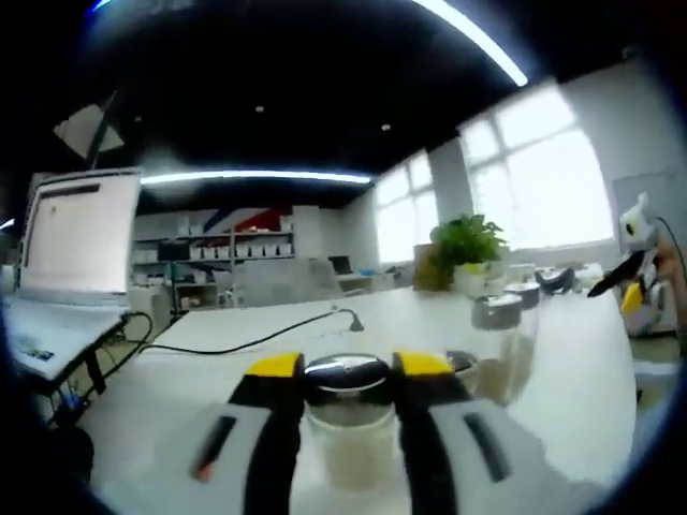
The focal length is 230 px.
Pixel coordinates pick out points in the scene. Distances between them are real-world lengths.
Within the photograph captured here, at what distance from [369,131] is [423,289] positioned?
2902 mm

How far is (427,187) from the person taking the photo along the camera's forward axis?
3.335 m

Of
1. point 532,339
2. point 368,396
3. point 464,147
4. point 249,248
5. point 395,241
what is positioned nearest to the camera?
point 368,396

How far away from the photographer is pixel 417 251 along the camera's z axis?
1196 mm

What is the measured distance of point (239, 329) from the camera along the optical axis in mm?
578

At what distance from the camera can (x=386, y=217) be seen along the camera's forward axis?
4377mm

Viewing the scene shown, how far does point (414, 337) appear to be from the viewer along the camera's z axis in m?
0.457

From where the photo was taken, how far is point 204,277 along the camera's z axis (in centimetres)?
425.0

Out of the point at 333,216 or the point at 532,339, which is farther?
the point at 333,216

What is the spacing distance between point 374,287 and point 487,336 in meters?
3.126

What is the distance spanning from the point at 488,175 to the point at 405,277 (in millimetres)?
2009

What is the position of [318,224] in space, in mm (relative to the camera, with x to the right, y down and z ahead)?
(-781, -751, 5601)

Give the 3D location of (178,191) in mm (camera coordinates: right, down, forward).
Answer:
(-4082, -1508, 4071)

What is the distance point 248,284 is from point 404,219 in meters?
3.147

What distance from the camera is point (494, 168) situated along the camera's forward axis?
217.9cm

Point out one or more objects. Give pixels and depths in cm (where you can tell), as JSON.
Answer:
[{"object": "potted plant", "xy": [464, 249], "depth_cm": 91.7}, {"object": "seasoning bottle", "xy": [346, 428], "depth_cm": 8.6}, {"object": "black cable", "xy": [238, 348]}, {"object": "open laptop", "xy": [69, 268]}, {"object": "white table", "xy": [215, 365], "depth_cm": 32.3}]

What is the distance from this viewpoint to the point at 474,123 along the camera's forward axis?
228.1 cm

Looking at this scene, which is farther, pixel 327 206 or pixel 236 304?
pixel 327 206
